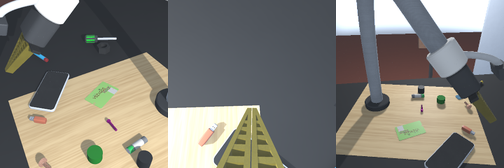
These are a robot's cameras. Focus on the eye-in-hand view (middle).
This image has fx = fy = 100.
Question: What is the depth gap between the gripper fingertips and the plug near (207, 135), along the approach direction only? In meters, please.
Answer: 0.052m

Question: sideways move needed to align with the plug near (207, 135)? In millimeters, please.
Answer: left by 82mm

